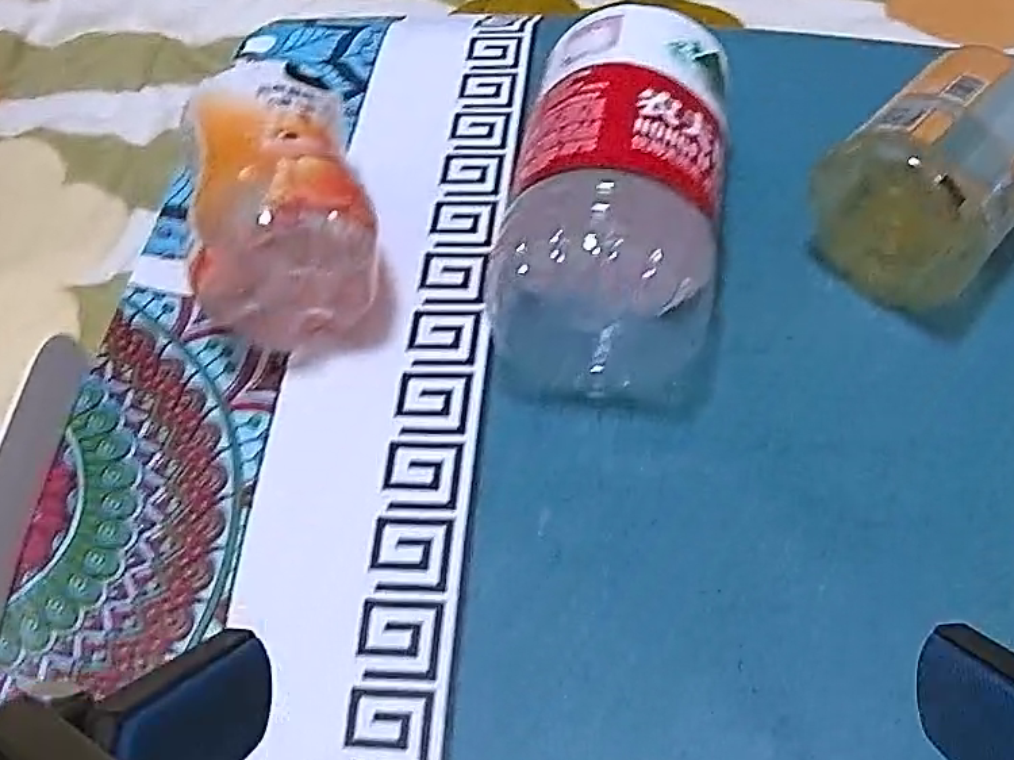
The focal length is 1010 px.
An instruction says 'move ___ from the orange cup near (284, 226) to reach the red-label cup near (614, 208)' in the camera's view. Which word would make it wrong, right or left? left
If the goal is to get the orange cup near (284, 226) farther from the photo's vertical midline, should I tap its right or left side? right
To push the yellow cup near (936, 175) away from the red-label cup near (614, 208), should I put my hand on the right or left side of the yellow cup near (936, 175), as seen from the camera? left
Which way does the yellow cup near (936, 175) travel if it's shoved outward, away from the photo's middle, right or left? right
